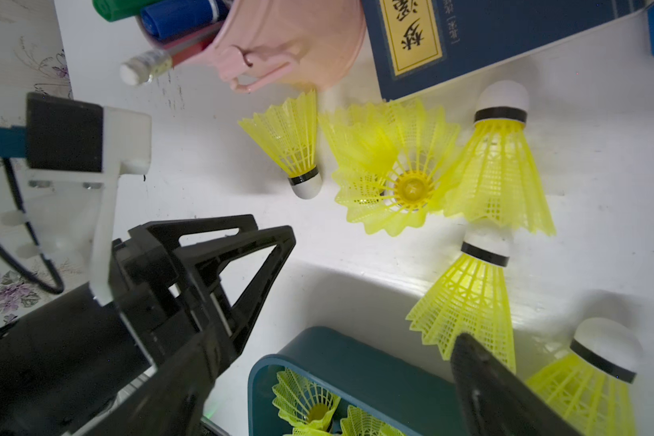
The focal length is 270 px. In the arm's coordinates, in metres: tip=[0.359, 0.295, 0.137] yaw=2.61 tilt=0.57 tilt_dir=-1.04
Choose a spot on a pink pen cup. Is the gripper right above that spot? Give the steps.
Pink pen cup: pixel (294, 18)
Spot straight below the gripper: (410, 235)
Gap right in the image ≈ -0.050 m
Gap up in the image ≈ 0.124 m
Image right, in the arm's axes = (cos(yaw), sin(yaw)) = (cos(2.61), sin(2.61)) = (-0.862, 0.507)
Image up, in the arm's axes = (-sin(yaw), cos(yaw)) = (-0.507, -0.862)
Move = gap right × image right + gap up × image up = -0.050 × (-0.862, 0.507) + 0.124 × (-0.507, -0.862) = (-0.020, -0.132) m
Target = tip + move = (0.359, 0.295) + (-0.020, -0.132) = (0.339, 0.163) m
Distance to move = √((-0.020)² + (-0.132)²) = 0.134 m
Lined up (within 0.02 m)? 0.134 ≥ 0.02, so no
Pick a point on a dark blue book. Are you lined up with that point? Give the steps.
Dark blue book: pixel (481, 10)
Spot straight below the gripper: (410, 235)
Gap right in the image ≈ 0.033 m
Gap up in the image ≈ 0.135 m
Image right, in the arm's axes = (cos(yaw), sin(yaw)) = (cos(2.61), sin(2.61)) = (-0.862, 0.507)
Image up, in the arm's axes = (-sin(yaw), cos(yaw)) = (-0.507, -0.862)
Move = gap right × image right + gap up × image up = 0.033 × (-0.862, 0.507) + 0.135 × (-0.507, -0.862) = (-0.097, -0.100) m
Target = tip + move = (0.359, 0.295) + (-0.097, -0.100) = (0.262, 0.195) m
Distance to move = √((-0.097)² + (-0.100)²) = 0.139 m
Lined up (within 0.02 m)? 0.139 ≥ 0.02, so no
